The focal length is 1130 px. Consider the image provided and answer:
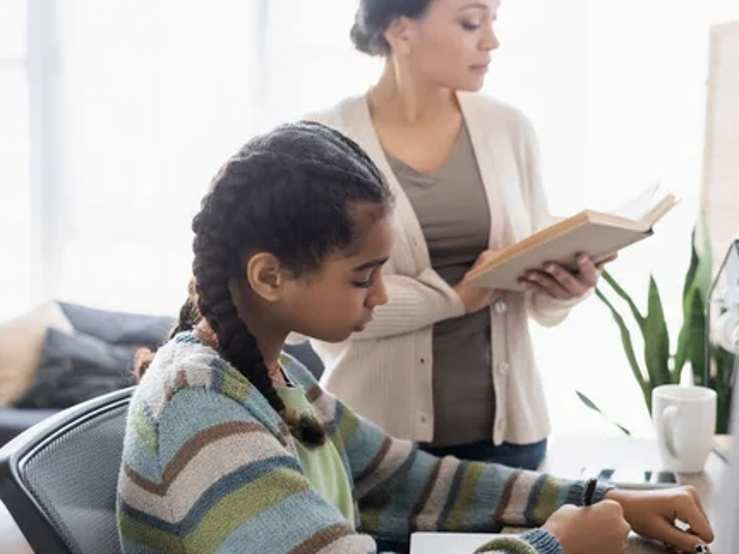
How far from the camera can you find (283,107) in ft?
13.6

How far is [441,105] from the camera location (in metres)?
1.78

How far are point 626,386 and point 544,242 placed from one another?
98.6 inches

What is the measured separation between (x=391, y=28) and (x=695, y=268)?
154 centimetres

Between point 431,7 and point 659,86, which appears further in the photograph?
point 659,86

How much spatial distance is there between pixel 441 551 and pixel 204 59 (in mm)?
3271

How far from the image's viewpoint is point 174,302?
14.4 feet

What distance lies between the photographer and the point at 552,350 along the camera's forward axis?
3866mm

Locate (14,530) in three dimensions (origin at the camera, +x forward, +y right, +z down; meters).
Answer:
(3.78, -1.17, 0.83)

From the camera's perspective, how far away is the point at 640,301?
3683 millimetres

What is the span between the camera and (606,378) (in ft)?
12.6

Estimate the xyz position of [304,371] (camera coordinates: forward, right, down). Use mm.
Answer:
(1343, -77, 111)

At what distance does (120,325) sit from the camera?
4140mm

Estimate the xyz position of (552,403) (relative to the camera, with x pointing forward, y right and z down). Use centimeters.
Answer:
(390, 64, 44)

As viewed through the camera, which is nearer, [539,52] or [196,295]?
[196,295]

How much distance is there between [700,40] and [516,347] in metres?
2.26

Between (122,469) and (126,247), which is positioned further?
(126,247)

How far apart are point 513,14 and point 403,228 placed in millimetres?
2344

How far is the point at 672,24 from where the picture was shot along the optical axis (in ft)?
11.9

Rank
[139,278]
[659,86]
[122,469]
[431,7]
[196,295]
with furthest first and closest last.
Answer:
1. [139,278]
2. [659,86]
3. [431,7]
4. [196,295]
5. [122,469]

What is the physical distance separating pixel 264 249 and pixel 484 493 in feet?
1.39

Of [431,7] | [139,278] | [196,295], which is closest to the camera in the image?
[196,295]

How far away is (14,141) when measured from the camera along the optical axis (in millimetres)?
4505
